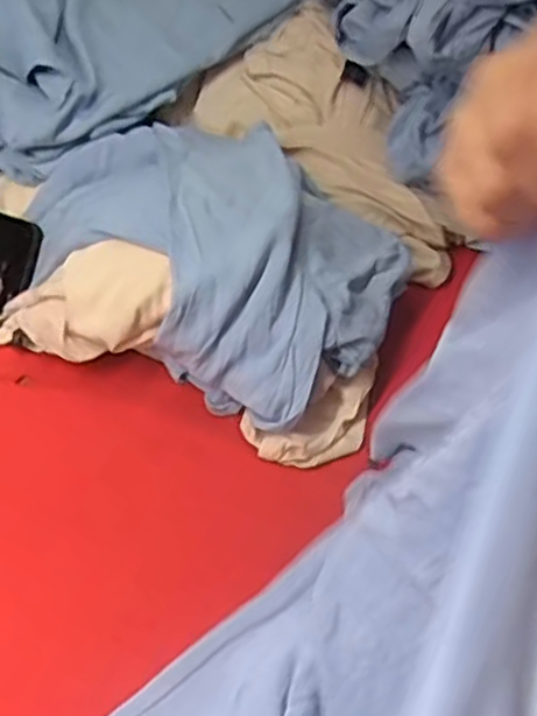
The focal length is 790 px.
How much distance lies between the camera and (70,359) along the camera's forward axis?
0.618 metres

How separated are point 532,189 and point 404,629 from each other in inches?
8.95

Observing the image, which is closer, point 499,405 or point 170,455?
point 499,405

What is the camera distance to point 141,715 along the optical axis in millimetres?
440

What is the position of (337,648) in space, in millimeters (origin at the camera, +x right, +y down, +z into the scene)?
(36, 153, 403)

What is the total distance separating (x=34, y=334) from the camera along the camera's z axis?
62.1 centimetres

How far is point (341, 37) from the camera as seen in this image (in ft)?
2.410

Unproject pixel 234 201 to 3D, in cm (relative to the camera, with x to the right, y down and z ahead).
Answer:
(-2.5, -11.8, 61.0)

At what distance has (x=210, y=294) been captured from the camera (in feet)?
1.844

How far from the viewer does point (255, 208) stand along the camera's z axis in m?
0.612

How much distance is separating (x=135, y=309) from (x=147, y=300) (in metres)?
0.011

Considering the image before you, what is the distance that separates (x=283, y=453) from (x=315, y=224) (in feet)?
0.629

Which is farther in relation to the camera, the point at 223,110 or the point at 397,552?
the point at 223,110

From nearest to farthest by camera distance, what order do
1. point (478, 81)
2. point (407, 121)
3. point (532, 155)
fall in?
point (532, 155), point (478, 81), point (407, 121)

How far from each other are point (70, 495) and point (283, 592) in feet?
0.649

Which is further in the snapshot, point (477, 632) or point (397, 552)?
point (397, 552)

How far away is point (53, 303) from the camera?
0.602m

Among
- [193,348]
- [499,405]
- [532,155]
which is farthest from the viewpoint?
[193,348]

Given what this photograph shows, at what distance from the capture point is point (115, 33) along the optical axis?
0.768m

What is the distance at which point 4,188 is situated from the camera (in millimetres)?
690

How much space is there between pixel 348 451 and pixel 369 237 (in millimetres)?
190

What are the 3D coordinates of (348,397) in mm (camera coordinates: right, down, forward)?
(63, 31, 612)

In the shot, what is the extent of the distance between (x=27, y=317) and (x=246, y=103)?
293 mm
